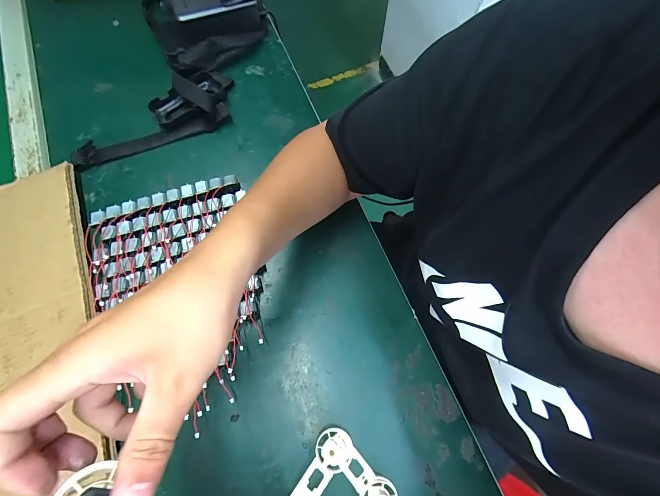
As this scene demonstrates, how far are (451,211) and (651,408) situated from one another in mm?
165

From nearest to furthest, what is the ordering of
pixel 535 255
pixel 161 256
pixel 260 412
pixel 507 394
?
pixel 535 255 < pixel 507 394 < pixel 260 412 < pixel 161 256

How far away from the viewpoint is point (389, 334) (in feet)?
1.25

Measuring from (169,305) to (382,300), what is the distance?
28.6cm

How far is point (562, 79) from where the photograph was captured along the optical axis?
0.16 meters

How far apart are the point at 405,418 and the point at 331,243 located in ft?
0.75

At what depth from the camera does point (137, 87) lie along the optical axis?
48.9 centimetres

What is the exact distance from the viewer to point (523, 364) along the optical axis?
0.696 feet

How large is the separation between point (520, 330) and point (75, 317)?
0.45 meters

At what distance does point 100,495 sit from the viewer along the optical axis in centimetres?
15.2

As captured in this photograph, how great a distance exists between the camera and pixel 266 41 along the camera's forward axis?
52.9 cm

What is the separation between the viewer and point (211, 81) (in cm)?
46.9

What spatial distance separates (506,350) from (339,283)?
0.22m

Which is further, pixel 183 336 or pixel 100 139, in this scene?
pixel 100 139

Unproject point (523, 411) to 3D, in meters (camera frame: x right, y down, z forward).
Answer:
(0.159, 0.134, 0.246)

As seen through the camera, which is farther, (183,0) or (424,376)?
(183,0)

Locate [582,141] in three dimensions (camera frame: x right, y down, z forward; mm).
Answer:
(138, -58, 164)

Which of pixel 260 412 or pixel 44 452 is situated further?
pixel 260 412

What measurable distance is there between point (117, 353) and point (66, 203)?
34.9 cm

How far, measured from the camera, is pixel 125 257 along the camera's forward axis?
38.3cm

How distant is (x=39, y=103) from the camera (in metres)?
0.47

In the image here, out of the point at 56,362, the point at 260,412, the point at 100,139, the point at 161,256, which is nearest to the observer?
the point at 56,362

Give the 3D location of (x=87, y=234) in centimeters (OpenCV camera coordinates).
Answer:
(-31.8, -1.8, 39.4)
